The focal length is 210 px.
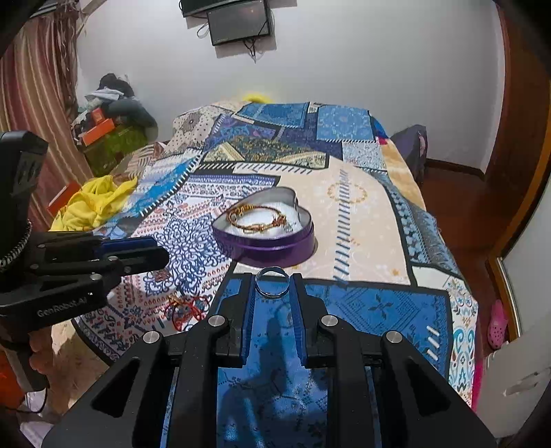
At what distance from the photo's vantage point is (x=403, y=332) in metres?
0.118

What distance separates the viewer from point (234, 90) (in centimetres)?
127.7

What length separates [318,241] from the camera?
209 millimetres

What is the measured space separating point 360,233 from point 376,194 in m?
0.088

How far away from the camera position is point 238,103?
77.2 centimetres

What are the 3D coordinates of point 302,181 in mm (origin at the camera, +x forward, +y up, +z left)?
(315, 71, -51)

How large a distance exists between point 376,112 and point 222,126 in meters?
1.188

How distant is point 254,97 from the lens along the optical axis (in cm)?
129.6

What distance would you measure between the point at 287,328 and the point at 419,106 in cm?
169.5

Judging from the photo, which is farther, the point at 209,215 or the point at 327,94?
the point at 327,94

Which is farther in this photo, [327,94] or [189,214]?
[327,94]

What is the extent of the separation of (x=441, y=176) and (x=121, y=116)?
8.561ft

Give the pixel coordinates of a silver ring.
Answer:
(272, 284)

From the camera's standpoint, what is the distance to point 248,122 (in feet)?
2.249

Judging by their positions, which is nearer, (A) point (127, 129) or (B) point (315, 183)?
(B) point (315, 183)

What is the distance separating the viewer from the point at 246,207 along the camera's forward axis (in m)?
0.247

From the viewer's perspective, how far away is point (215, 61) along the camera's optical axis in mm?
1120

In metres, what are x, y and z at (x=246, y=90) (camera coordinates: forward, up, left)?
(1.271, 0.968, 0.154)
